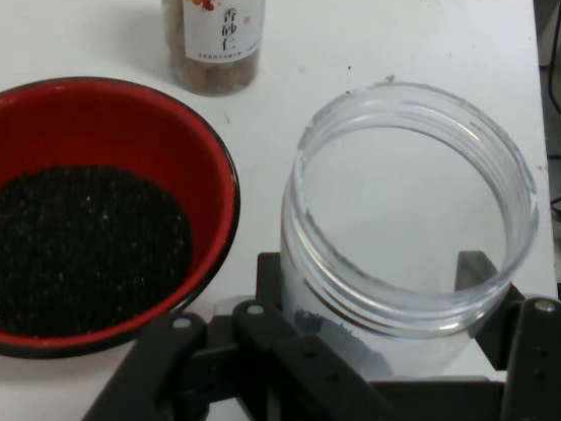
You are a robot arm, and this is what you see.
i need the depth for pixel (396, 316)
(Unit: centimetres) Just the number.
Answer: 14.8
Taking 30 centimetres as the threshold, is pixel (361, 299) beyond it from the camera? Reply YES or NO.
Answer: NO
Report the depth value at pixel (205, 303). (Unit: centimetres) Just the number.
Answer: 32.7
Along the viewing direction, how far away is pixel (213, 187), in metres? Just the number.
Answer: 0.306
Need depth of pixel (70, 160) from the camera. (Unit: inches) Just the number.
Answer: 13.7
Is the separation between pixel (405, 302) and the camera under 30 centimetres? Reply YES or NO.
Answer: YES
